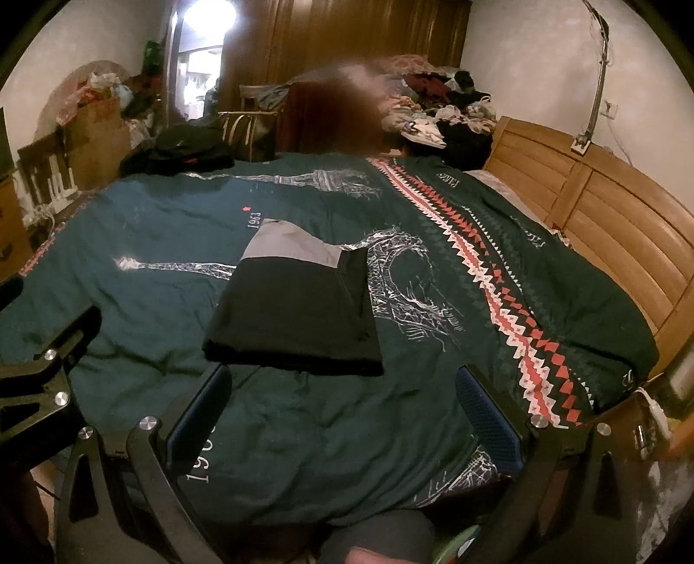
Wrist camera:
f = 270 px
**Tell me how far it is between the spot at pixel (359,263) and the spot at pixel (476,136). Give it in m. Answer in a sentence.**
Measured in 3D, the distance from the spot at pixel (359,263) to the spot at pixel (476,136) is 1.234 m.

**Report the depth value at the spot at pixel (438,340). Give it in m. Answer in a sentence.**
The camera is separated from the spot at pixel (438,340) by 0.423 m.

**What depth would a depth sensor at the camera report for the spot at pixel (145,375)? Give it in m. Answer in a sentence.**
The spot at pixel (145,375) is at a depth of 0.287 m.

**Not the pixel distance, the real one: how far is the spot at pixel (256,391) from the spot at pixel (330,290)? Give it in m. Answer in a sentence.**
Measured in 3D, the distance from the spot at pixel (256,391) to the spot at pixel (330,290) is 0.203 m.

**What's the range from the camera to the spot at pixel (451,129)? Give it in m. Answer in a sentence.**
The distance between the lens and the spot at pixel (451,129) is 1.205 m.

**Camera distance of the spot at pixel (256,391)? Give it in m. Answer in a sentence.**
The range from the camera to the spot at pixel (256,391) is 0.317 m.

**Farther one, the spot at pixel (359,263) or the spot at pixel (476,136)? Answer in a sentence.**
Comparing how far the spot at pixel (359,263) and the spot at pixel (476,136) are from the camera, the farther is the spot at pixel (476,136).

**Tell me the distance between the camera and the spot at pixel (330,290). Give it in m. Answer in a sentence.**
From the viewpoint of this photo, the spot at pixel (330,290) is 0.444 m away.

